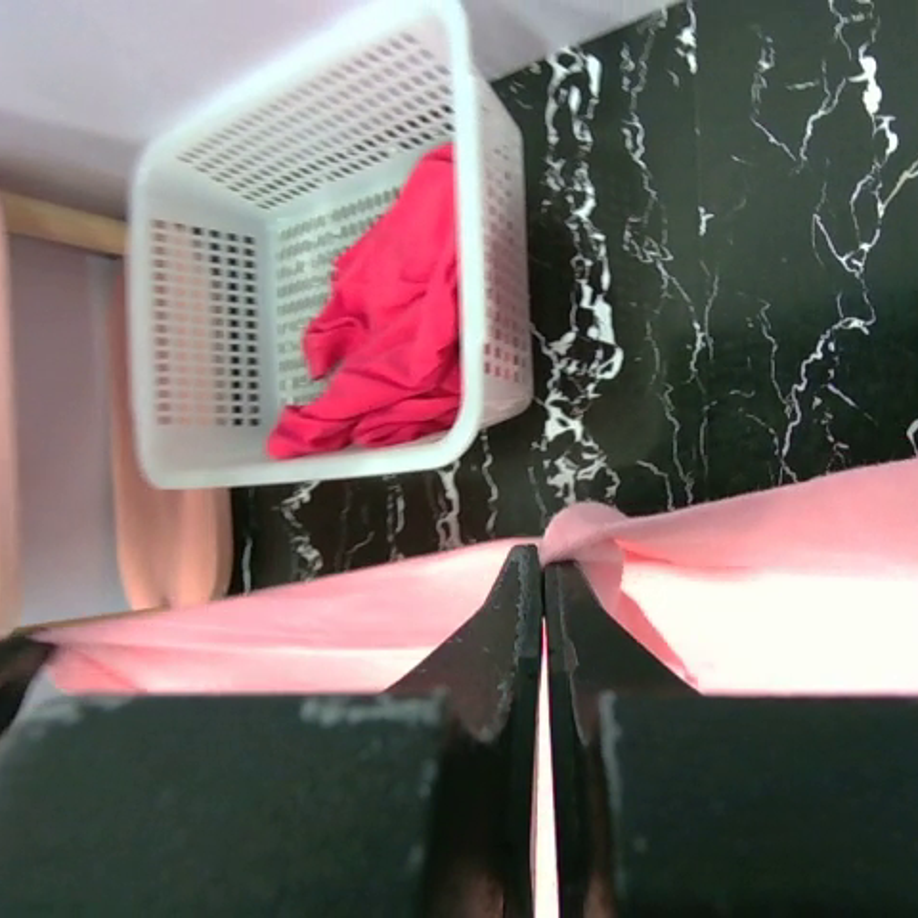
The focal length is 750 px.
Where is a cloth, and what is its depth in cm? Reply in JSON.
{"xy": [385, 333], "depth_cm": 48.3}
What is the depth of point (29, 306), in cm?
69.7
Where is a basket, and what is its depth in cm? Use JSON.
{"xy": [274, 176], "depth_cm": 58.2}
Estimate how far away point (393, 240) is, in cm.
51.5
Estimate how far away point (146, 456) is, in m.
0.566
